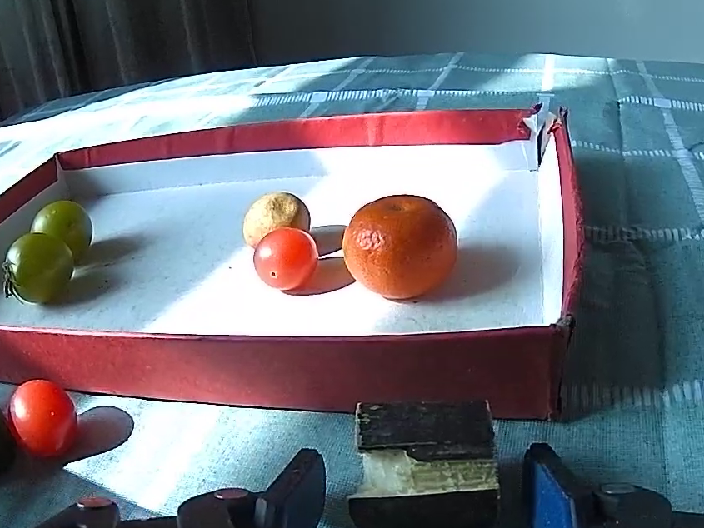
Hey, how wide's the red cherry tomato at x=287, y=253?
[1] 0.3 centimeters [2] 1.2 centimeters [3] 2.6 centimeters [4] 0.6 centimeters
3
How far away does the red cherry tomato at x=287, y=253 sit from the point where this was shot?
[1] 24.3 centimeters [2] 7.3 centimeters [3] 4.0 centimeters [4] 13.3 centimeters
1
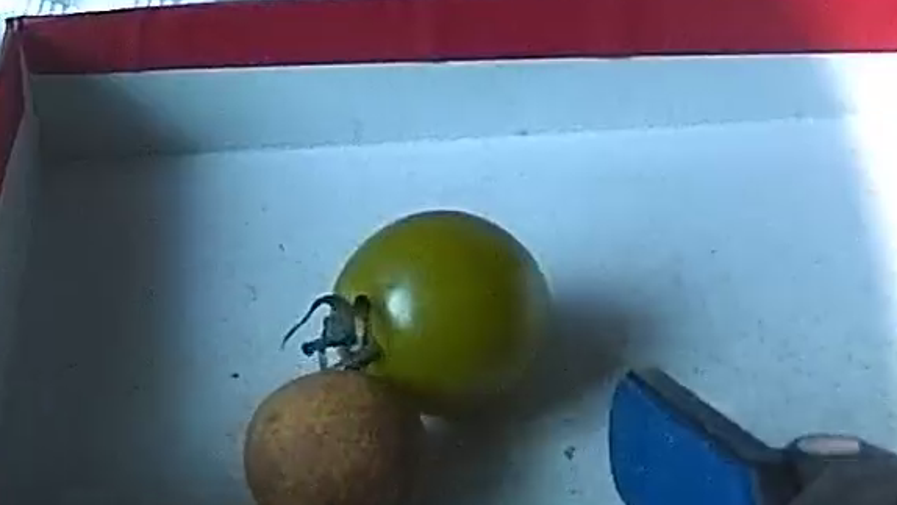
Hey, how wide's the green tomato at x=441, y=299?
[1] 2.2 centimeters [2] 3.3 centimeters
2
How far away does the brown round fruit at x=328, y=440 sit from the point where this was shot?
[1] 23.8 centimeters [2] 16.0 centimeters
2
